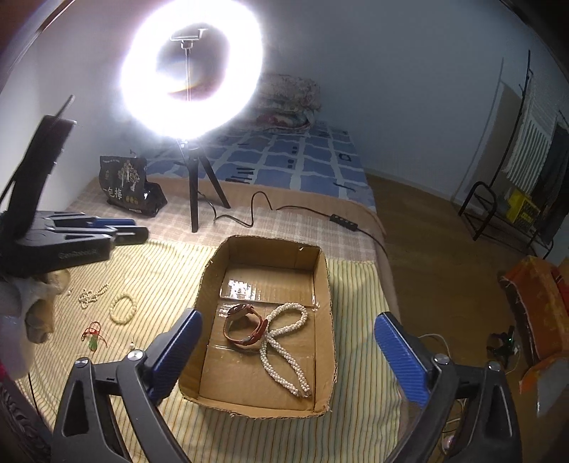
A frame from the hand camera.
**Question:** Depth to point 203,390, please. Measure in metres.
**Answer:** 0.231 metres

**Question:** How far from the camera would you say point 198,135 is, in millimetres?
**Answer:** 377 millimetres

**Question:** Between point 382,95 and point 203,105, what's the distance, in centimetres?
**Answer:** 145.2 centimetres

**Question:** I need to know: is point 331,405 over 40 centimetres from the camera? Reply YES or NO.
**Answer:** NO

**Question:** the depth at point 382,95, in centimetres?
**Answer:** 116.5 centimetres

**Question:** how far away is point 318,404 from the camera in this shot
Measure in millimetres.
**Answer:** 222 millimetres

